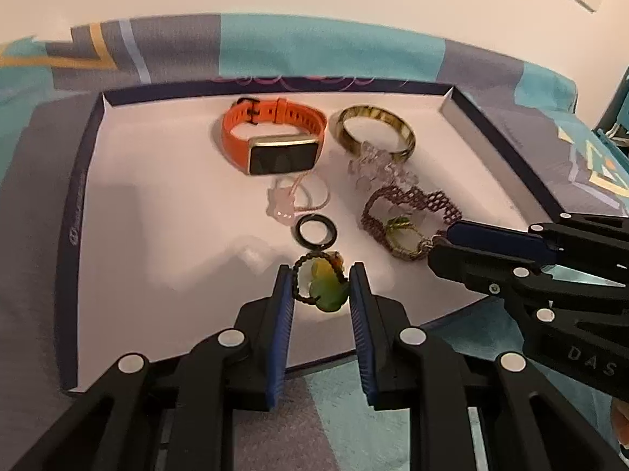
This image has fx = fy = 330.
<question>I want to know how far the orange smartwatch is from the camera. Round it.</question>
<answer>19 centimeters</answer>
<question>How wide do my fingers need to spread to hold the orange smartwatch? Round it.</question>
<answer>6 centimeters</answer>
